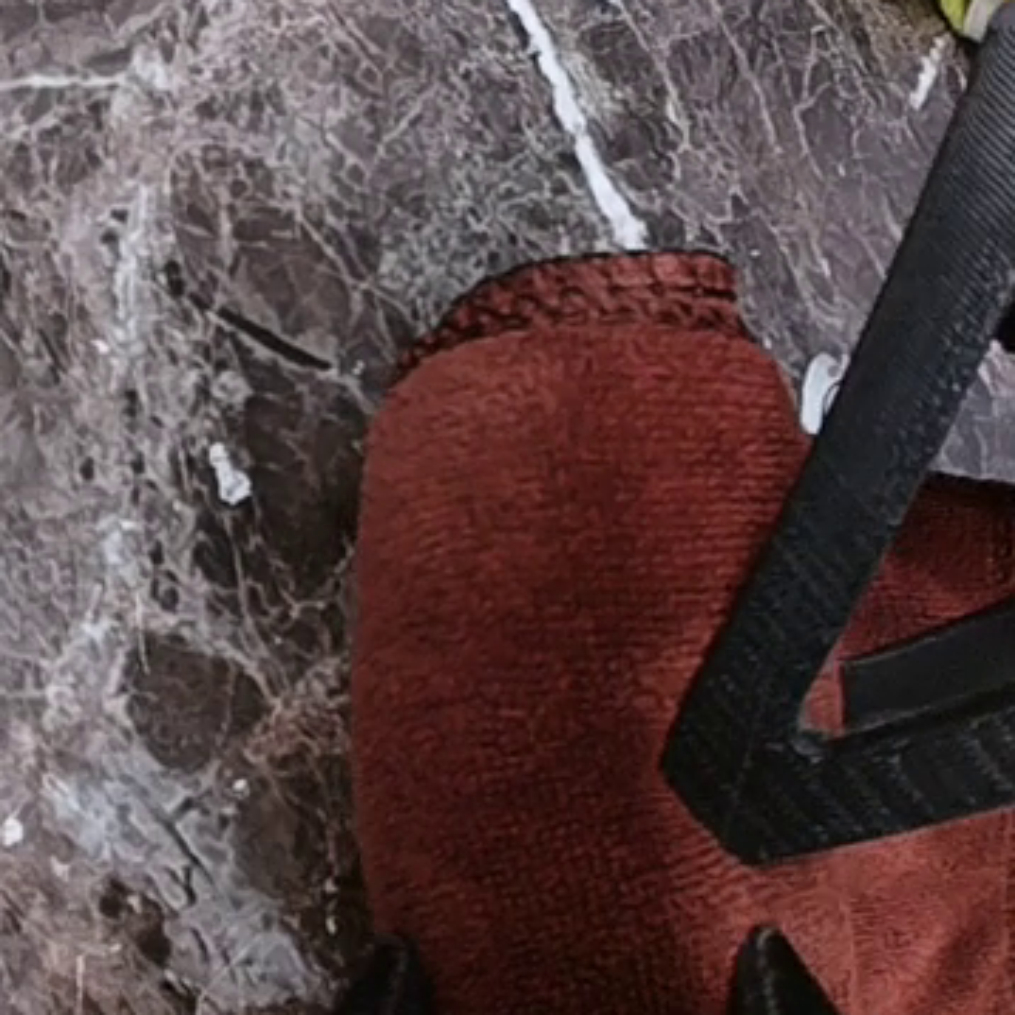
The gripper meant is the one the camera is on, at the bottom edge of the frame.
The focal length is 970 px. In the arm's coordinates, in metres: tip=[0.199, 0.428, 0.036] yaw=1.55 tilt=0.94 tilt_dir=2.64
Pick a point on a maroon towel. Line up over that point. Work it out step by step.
Maroon towel: at (585, 452)
Where the gripper would land: (578, 974)
Offset right in the image ≈ -0.007 m
Offset up in the image ≈ 0.053 m
Image right, in the arm's axes = (cos(yaw), sin(yaw)) = (cos(1.55), sin(1.55)) = (0.021, 1.000)
Image up, in the arm's axes = (-sin(yaw), cos(yaw)) = (-1.000, 0.021)
Move = offset right × image right + offset up × image up = -0.007 × (0.021, 1.000) + 0.053 × (-1.000, 0.021) = (-0.053, -0.006) m
Target = tip + move = (0.199, 0.428) + (-0.053, -0.006) = (0.146, 0.422) m
Distance to move = √((-0.053)² + (-0.006)²) = 0.053 m
Lined up already (within 0.02 m)? 0.053 ≥ 0.02, so no
